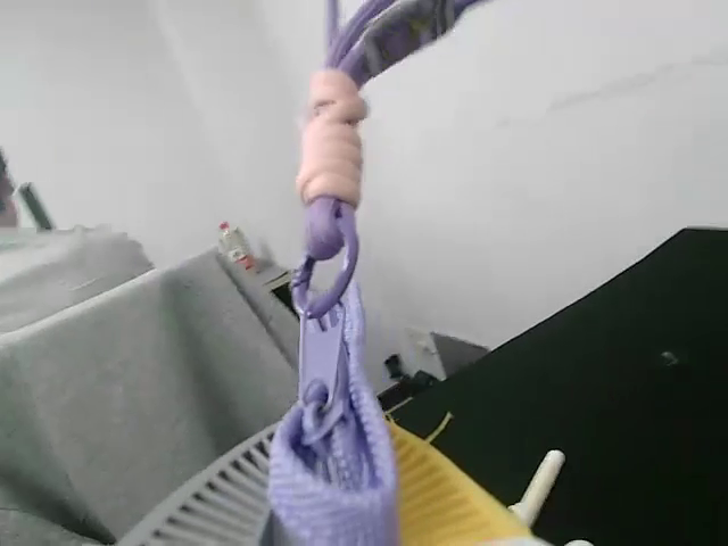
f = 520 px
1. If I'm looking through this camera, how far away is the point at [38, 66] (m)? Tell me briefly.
It's about 1.73 metres away.
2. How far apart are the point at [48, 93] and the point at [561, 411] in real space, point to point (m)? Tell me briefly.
Roughly 1.91 metres.
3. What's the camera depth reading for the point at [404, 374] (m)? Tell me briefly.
It's about 2.00 metres away.
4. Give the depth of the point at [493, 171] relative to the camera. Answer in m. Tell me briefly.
Its depth is about 1.30 metres.
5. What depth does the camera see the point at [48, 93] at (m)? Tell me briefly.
I'd say 1.75 metres.
